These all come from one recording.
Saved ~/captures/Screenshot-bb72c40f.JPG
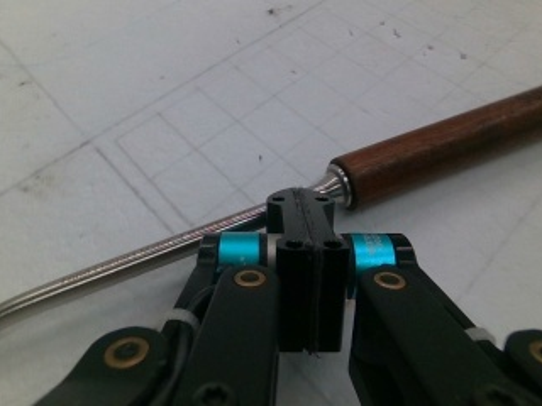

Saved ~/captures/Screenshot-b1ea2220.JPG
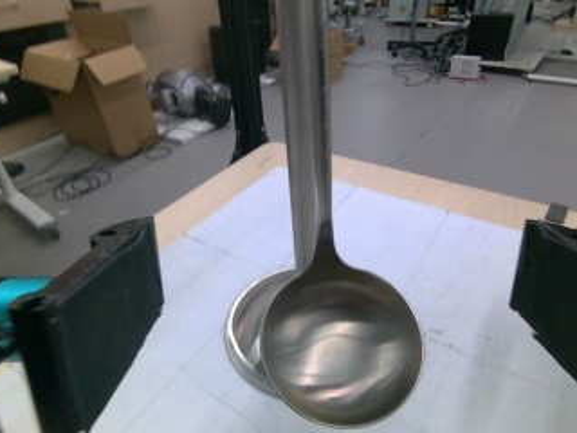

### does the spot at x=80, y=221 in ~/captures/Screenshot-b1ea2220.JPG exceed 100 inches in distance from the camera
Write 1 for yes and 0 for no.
0

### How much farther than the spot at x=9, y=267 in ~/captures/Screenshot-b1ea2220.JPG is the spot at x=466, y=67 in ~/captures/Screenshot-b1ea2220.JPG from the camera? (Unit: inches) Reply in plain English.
The depth of the spot at x=466, y=67 in ~/captures/Screenshot-b1ea2220.JPG minus the depth of the spot at x=9, y=267 in ~/captures/Screenshot-b1ea2220.JPG comes out to 59.9 inches.

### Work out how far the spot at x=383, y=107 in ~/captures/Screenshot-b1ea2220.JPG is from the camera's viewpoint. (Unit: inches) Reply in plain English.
The estimated depth of the spot at x=383, y=107 in ~/captures/Screenshot-b1ea2220.JPG from the camera is 101.4 inches.

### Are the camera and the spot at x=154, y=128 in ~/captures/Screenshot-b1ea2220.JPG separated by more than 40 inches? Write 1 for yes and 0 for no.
1

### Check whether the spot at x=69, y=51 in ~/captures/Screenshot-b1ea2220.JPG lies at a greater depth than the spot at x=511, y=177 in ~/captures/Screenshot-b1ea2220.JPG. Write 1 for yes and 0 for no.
1

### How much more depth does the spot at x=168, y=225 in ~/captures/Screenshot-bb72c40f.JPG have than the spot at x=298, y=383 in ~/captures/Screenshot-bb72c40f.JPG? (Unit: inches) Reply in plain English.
The depth of the spot at x=168, y=225 in ~/captures/Screenshot-bb72c40f.JPG exceeds that of the spot at x=298, y=383 in ~/captures/Screenshot-bb72c40f.JPG by 1.0 inches.

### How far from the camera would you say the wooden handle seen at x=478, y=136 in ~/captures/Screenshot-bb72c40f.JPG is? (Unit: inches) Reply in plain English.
The photo places the wooden handle seen at x=478, y=136 in ~/captures/Screenshot-bb72c40f.JPG at a depth of 4.9 inches.

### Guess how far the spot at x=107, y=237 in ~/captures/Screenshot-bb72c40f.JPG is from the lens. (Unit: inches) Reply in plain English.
Relative to the camera, the spot at x=107, y=237 in ~/captures/Screenshot-bb72c40f.JPG sits at a depth of 4.4 inches.

